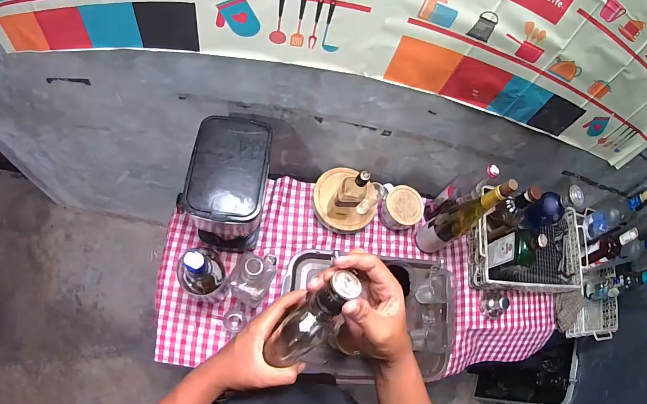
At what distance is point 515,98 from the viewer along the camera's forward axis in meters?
0.558

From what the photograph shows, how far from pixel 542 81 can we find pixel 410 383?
531mm

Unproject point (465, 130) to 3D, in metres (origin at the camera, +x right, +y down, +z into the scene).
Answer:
(0.294, -0.145, 0.664)

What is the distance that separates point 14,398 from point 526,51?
2.132m

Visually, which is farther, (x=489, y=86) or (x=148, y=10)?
(x=489, y=86)

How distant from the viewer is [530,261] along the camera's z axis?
682mm

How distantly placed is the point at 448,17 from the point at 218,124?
42.7 centimetres

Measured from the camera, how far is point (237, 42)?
49.9 cm

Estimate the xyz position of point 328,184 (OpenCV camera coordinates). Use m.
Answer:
(0.012, -0.041, 0.833)

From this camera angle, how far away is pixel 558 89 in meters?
0.510

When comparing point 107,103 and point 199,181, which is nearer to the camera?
point 199,181

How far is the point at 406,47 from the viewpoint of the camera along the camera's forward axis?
1.629 ft

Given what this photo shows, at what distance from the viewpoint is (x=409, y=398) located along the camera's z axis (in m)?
0.340

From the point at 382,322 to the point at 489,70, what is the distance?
45.0 centimetres

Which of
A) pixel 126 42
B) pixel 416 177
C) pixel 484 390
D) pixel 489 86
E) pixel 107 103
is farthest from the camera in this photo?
pixel 484 390

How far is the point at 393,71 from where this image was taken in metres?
0.550

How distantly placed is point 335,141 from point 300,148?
3.26 inches

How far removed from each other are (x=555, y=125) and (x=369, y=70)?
413mm

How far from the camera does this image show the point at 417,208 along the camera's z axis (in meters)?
0.831

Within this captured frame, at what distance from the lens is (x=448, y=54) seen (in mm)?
502

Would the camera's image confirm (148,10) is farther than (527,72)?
No

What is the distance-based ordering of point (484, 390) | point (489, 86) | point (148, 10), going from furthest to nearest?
point (484, 390), point (489, 86), point (148, 10)

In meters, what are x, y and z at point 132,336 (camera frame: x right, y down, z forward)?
(-0.748, 0.538, 1.159)
